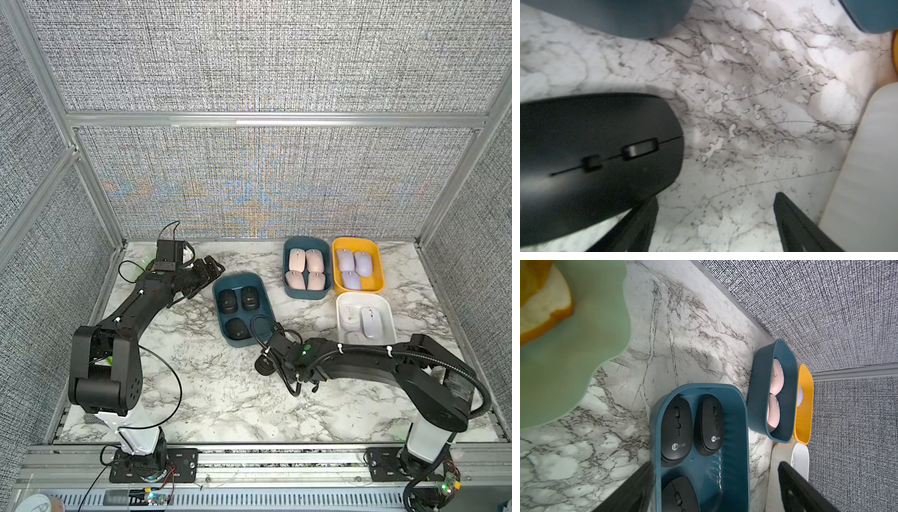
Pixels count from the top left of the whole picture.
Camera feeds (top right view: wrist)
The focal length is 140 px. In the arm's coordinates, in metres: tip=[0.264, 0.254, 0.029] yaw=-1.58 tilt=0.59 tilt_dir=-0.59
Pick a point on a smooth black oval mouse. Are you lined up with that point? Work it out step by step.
Smooth black oval mouse: pixel (595, 156)
Where the gripper would land: (711, 193)
Error right in the image ≈ -0.064 m
Error up in the image ≈ 0.034 m
Image right, in the arm's axes = (cos(yaw), sin(yaw)) = (cos(-1.58), sin(-1.58)) = (-0.009, -1.000)
Image up, in the arm's axes = (-sin(yaw), cos(yaw)) = (1.000, -0.009)
Move = error right × image right + error up × image up = -0.064 × (-0.009, -1.000) + 0.034 × (1.000, -0.009) = (0.035, 0.064) m
New position = tip + move = (0.264, 0.254) + (0.035, 0.064) = (0.299, 0.318) m
Distance to move = √(0.035² + 0.064²) = 0.073 m
Lined up (within 0.02 m)? 0.073 ≥ 0.02, so no
